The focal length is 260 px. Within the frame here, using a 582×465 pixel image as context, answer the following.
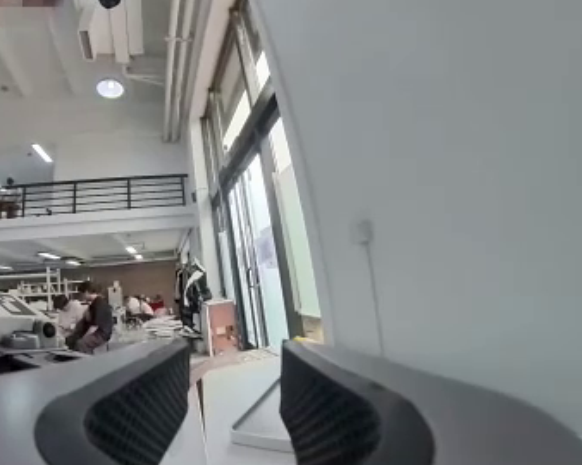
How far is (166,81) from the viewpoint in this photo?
3680 millimetres

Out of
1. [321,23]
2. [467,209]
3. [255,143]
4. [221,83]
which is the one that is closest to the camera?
[467,209]

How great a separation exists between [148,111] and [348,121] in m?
5.434

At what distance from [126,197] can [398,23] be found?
506.2 centimetres

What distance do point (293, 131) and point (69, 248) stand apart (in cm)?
543.1

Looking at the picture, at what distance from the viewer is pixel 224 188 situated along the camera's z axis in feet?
11.794

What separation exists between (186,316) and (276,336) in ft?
5.983

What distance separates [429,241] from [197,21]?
13.447 feet

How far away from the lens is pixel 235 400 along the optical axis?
792 millimetres

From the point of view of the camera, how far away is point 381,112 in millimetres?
918

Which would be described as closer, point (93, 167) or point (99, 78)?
point (99, 78)

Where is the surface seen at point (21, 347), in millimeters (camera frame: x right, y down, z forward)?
(-254, 122, 158)

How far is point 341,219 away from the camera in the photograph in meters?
1.199

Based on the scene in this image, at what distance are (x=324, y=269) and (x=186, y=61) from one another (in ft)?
13.405

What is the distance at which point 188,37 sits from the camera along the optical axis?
10.103 ft

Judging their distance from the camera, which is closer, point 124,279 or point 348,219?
point 348,219

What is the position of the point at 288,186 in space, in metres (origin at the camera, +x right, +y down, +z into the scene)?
(-0.017, -0.414, 2.357)

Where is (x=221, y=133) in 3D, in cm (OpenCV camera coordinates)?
(-107.9, -159.8, 386.9)

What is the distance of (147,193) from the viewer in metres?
4.538

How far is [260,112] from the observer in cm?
228.1

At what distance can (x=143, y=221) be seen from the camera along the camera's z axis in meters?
4.415

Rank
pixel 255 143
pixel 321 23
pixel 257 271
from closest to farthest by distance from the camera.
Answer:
pixel 321 23 < pixel 255 143 < pixel 257 271
